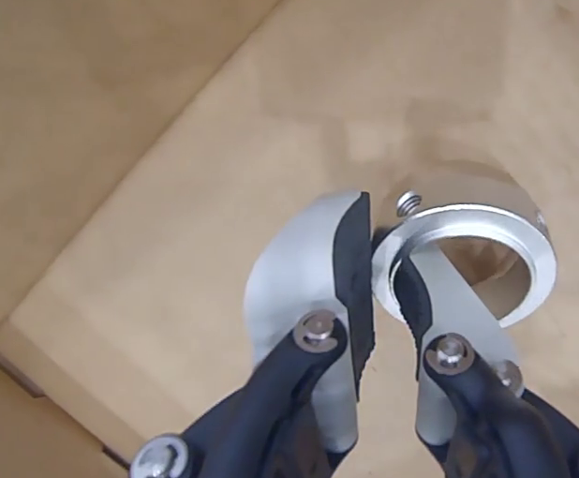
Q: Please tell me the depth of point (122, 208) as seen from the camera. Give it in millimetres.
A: 171
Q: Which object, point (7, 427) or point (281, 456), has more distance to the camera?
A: point (7, 427)
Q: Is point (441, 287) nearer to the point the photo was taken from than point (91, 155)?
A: yes
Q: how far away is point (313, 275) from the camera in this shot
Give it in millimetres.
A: 86
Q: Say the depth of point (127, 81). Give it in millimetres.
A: 118
